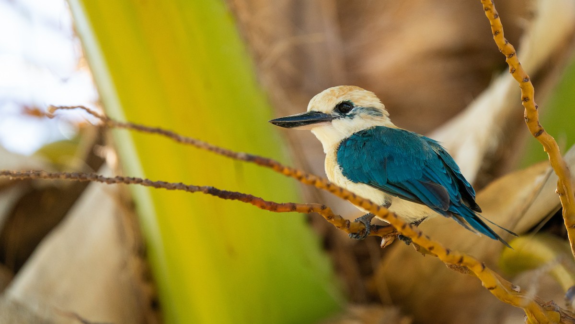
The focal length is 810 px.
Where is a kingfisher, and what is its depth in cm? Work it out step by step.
Pixel: (387, 161)
Endpoints: (307, 106), (508, 244)
Size in pixels = √((508 - 307)² + (244 - 106)²) = 244 px
Physical size ≈ 16.2 cm
Distance from the camera = focal length × physical size / size in pixels = 810 × 16.2 / 244 = 53.8 cm
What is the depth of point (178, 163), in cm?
71.3
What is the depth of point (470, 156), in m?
0.701
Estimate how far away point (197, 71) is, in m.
0.716
